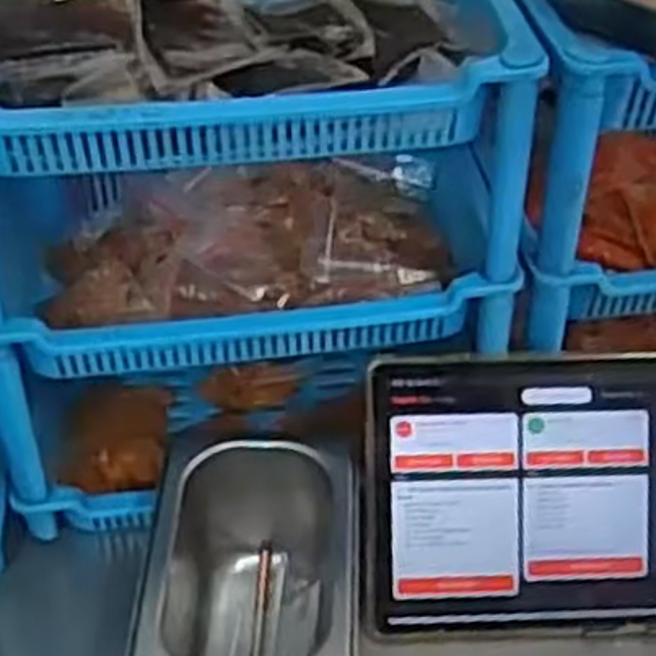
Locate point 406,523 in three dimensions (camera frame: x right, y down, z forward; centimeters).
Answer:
(4.6, 11.4, 65.8)

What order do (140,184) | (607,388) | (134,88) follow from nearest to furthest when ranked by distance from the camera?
(134,88) < (607,388) < (140,184)

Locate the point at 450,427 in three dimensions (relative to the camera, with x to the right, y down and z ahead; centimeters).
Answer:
(7.2, 5.8, 65.4)

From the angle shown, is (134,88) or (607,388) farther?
(607,388)

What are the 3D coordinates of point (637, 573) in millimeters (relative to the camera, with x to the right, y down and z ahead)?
(184, 146, 659)

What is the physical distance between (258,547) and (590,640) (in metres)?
0.210

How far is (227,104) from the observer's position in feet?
1.816

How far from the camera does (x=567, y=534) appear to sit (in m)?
0.658

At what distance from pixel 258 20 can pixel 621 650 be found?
1.390ft

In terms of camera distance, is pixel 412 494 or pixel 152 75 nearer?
pixel 152 75

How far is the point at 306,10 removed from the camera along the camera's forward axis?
632 mm

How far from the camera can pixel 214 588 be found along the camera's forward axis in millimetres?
692

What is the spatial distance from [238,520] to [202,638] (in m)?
0.075

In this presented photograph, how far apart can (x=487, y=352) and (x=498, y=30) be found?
0.190 meters

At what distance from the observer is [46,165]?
0.562 m

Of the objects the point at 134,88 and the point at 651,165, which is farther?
the point at 651,165

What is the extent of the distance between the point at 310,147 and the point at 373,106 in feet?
0.129

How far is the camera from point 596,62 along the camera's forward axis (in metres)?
0.543

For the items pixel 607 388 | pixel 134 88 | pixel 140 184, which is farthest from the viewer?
pixel 140 184

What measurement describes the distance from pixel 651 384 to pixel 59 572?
1.313 ft

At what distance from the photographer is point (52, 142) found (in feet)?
1.827

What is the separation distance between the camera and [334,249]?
691mm

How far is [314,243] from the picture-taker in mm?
688
